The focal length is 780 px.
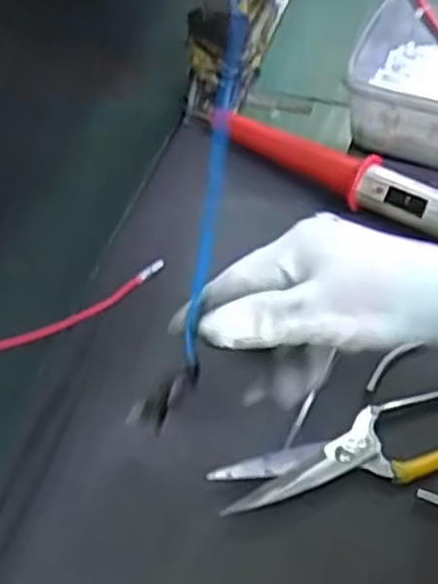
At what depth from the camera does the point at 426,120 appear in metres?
0.591

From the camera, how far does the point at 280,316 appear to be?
36.4 cm

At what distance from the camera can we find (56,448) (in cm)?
48.2

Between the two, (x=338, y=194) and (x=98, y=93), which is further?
(x=98, y=93)

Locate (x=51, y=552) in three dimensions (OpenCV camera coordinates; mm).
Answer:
(-97, 151, 447)

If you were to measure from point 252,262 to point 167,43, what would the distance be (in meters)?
0.558

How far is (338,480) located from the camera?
1.508ft

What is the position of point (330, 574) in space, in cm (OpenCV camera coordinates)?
(6.4, 16.2, 43.4)

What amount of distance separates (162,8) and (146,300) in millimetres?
470

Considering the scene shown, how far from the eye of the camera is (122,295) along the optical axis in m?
0.563

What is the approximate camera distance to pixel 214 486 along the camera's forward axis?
1.506 ft

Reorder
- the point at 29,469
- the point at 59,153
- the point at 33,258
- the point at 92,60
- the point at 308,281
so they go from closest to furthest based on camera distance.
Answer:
the point at 308,281 < the point at 29,469 < the point at 33,258 < the point at 59,153 < the point at 92,60

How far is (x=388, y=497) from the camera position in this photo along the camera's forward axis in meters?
0.453

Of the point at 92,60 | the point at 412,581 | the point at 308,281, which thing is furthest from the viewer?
the point at 92,60

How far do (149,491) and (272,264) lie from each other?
167 millimetres

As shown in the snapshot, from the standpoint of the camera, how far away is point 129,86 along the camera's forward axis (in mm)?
735

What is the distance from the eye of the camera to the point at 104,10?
3.026 ft

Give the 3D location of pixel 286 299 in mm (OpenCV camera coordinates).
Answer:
(32, 4, 366)

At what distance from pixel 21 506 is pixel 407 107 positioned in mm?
392

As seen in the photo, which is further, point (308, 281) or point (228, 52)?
point (228, 52)

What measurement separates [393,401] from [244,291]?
15.6cm

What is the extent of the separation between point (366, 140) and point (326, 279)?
305 millimetres
